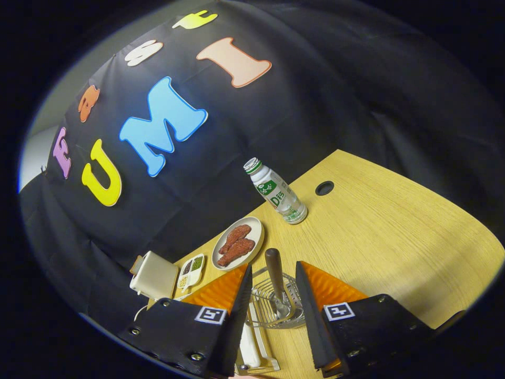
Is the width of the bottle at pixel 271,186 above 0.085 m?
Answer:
no
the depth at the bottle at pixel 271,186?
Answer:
~33.6 cm
